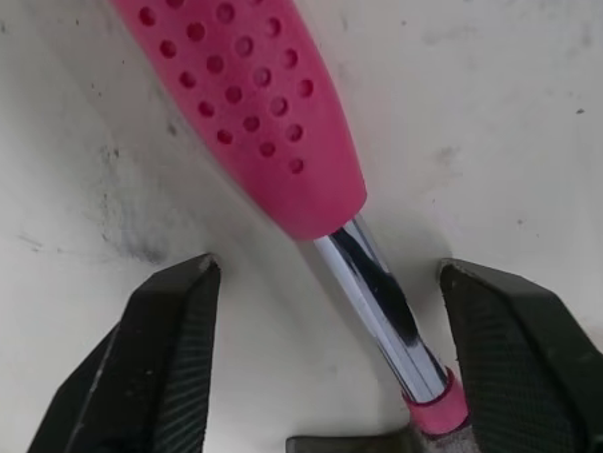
- range to the spot at pixel [151, 47] (m): 0.068
- closest to lens, the spot at pixel [322, 279] or the spot at pixel [94, 40]: spot at pixel [94, 40]
- which farther the spot at pixel [272, 72] vs the spot at pixel [35, 353]: spot at pixel [35, 353]
- direct distance the spot at pixel [35, 353]–the spot at pixel [272, 72] (m): 0.078
